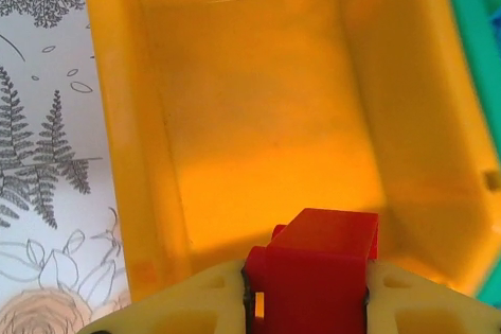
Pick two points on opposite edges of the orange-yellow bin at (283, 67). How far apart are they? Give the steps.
Physical size ≈ 11.8 cm
Opposite edges: (105, 110), (463, 55)
Size in pixels = sqrt((463 - 105)^2 + (110 - 55)^2) = 362 px
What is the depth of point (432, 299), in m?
0.072
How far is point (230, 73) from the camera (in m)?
0.204
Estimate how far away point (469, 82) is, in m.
0.144
